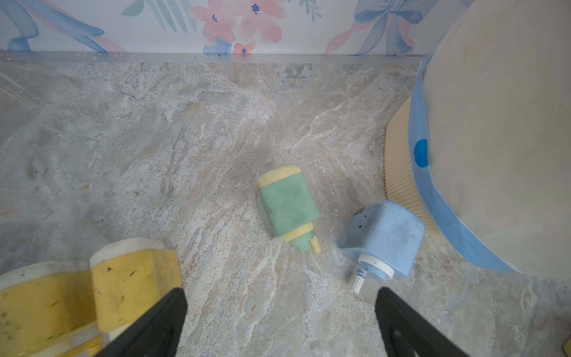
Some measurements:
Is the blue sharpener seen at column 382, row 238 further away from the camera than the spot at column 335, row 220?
No
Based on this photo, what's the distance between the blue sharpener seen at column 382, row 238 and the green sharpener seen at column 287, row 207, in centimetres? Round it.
10 cm
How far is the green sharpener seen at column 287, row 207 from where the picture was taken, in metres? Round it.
0.20 m
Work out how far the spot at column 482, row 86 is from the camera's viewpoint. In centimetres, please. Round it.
16 cm
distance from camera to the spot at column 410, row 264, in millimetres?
201 mm
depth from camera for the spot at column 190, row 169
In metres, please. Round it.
0.28 m
